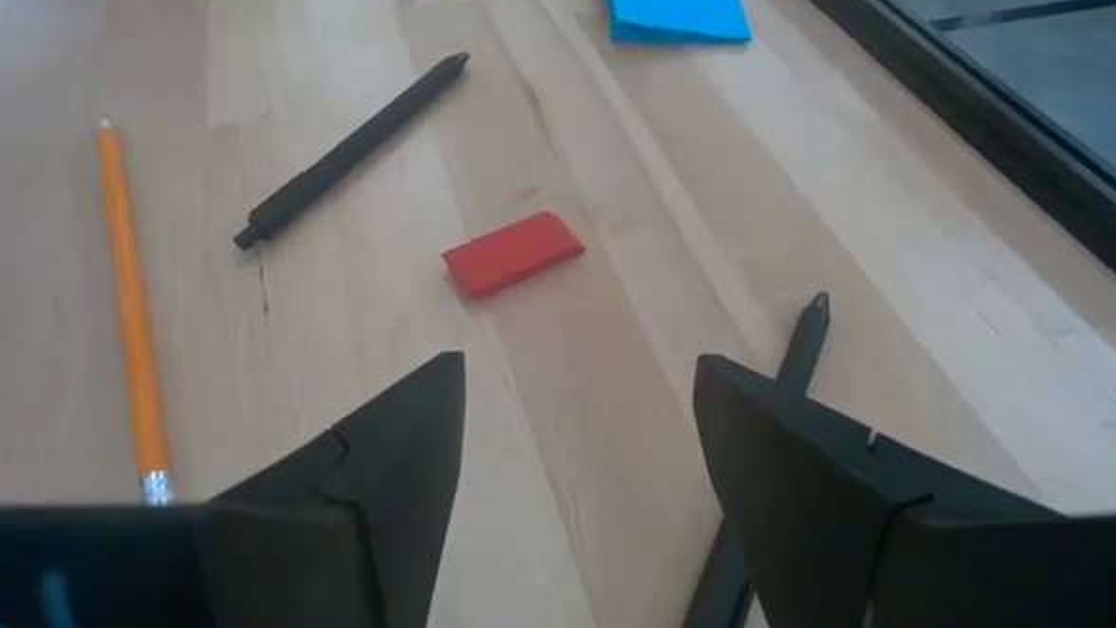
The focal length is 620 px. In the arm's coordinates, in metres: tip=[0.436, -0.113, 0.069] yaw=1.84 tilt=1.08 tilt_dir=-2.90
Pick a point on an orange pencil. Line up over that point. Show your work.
Orange pencil: pixel (126, 308)
Going straight down, the gripper lands at: (555, 543)
Error right in the image: about -0.139 m
Error up in the image: about 0.068 m
Image right, in the arm's axes = (cos(yaw), sin(yaw)) = (cos(1.84), sin(1.84)) = (-0.266, 0.964)
Image up, in the arm's axes = (-sin(yaw), cos(yaw)) = (-0.964, -0.266)
Move = error right * image right + error up * image up = -0.139 * (-0.266, 0.964) + 0.068 * (-0.964, -0.266) = (-0.029, -0.152) m
Goal = tip + move = (0.436, -0.113) + (-0.029, -0.152) = (0.407, -0.265) m
Distance to move = sqrt((-0.029)^2 + (-0.152)^2) = 0.155 m
Lined up to begin with (within 0.02 m)? 0.155 >= 0.02, so no
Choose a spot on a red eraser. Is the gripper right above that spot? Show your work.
Red eraser: pixel (515, 253)
Going straight down, the gripper lands at: (555, 543)
Error right in the image: about -0.012 m
Error up in the image: about 0.098 m
Image right, in the arm's axes = (cos(yaw), sin(yaw)) = (cos(1.84), sin(1.84)) = (-0.266, 0.964)
Image up, in the arm's axes = (-sin(yaw), cos(yaw)) = (-0.964, -0.266)
Move = error right * image right + error up * image up = -0.012 * (-0.266, 0.964) + 0.098 * (-0.964, -0.266) = (-0.091, -0.038) m
Goal = tip + move = (0.436, -0.113) + (-0.091, -0.038) = (0.345, -0.151) m
Distance to move = sqrt((-0.091)^2 + (-0.038)^2) = 0.099 m
Lined up (within 0.02 m)? 0.099 >= 0.02, so no
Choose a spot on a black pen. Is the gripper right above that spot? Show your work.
Black pen: pixel (352, 148)
Going straight down, the gripper lands at: (555, 543)
Error right in the image: about -0.079 m
Error up in the image: about 0.148 m
Image right, in the arm's axes = (cos(yaw), sin(yaw)) = (cos(1.84), sin(1.84)) = (-0.266, 0.964)
Image up, in the arm's axes = (-sin(yaw), cos(yaw)) = (-0.964, -0.266)
Move = error right * image right + error up * image up = -0.079 * (-0.266, 0.964) + 0.148 * (-0.964, -0.266) = (-0.122, -0.116) m
Goal = tip + move = (0.436, -0.113) + (-0.122, -0.116) = (0.314, -0.229) m
Distance to move = sqrt((-0.122)^2 + (-0.116)^2) = 0.168 m
Lined up (within 0.02 m)? 0.168 >= 0.02, so no
